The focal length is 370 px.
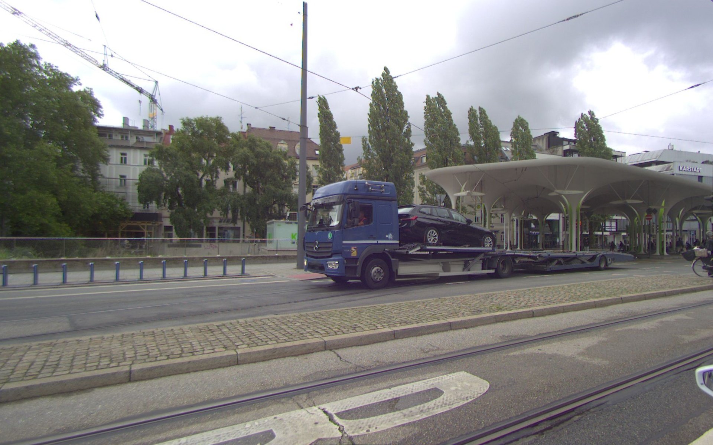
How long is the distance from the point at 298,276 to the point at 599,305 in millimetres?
8708

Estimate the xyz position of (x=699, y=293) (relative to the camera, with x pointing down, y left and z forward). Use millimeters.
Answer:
(1670, -8694, 9347)

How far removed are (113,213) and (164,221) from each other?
10.4 metres

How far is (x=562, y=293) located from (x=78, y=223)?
2120 inches

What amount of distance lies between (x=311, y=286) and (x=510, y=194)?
4298cm

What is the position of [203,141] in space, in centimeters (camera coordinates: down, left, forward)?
(-1037, 2012, 4714)

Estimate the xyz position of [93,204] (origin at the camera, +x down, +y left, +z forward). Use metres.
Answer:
(-2.21, 30.19, 41.49)

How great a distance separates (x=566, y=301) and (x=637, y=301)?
7.06 feet

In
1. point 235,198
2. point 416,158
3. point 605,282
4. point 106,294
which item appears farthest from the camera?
point 416,158

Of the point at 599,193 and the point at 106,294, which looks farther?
the point at 599,193

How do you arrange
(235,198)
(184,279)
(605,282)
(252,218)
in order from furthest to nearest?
1. (252,218)
2. (235,198)
3. (184,279)
4. (605,282)

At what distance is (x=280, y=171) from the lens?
176ft

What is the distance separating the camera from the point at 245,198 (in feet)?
164

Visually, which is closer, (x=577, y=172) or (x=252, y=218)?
(x=577, y=172)

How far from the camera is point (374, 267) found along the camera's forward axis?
10487mm

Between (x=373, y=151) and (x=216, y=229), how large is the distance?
29.0 meters

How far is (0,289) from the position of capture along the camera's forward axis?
9782 mm

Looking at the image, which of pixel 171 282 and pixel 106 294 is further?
pixel 171 282

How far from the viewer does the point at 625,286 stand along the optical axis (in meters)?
9.19

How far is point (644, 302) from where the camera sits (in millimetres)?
7922

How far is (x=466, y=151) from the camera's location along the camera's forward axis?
231 feet

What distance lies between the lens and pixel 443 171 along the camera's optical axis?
28959mm

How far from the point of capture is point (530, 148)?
2757 inches
